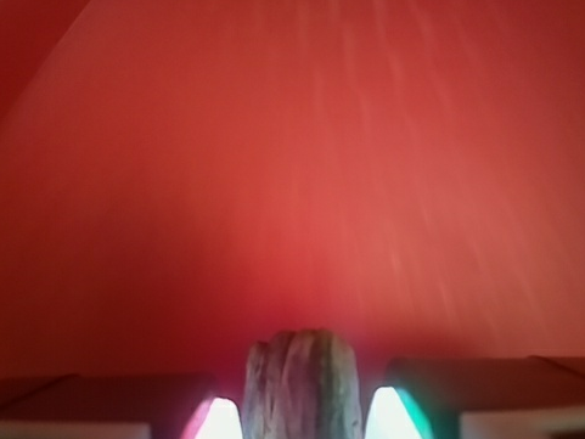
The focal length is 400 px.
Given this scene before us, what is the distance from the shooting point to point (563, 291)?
103 mm

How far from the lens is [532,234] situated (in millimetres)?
107

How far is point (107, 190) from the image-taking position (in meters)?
0.109

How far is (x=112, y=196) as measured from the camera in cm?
10.9

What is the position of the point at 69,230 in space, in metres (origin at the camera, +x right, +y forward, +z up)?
(-0.061, 0.107, -0.003)

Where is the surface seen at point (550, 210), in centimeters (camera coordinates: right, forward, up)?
(7.1, 10.8, 0.3)

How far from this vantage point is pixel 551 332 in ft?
0.330

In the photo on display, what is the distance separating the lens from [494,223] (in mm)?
107

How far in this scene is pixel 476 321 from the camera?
101mm

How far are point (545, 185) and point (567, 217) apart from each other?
0.035 feet

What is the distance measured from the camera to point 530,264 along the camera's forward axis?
10.5cm

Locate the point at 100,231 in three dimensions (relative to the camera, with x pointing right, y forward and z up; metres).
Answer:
(-0.052, 0.107, -0.003)

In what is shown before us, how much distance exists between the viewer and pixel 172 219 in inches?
4.24

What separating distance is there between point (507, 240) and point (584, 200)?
27 millimetres
